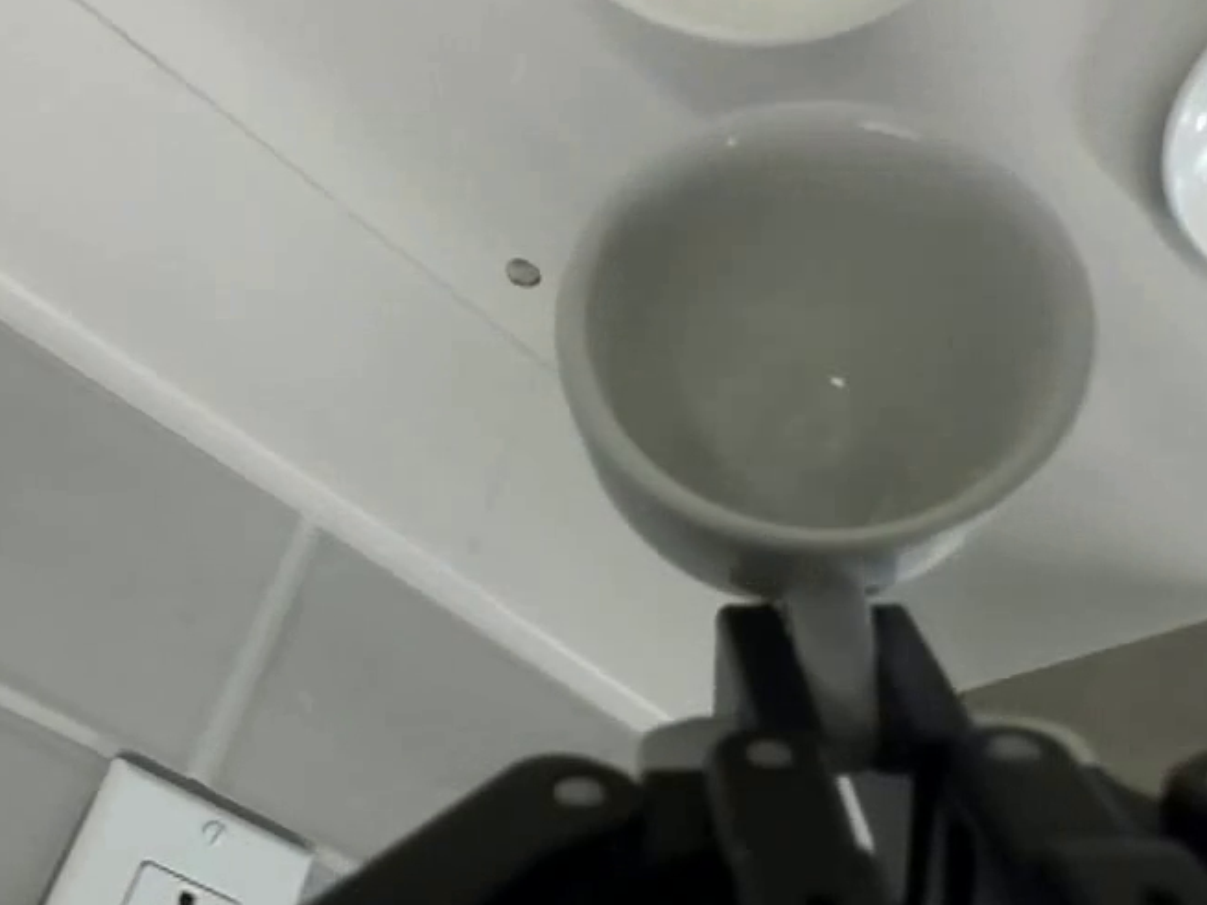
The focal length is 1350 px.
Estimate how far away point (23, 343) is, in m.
0.431
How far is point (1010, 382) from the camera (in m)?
0.163
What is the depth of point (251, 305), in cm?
46.9
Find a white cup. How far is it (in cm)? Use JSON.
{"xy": [828, 301], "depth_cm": 18.3}
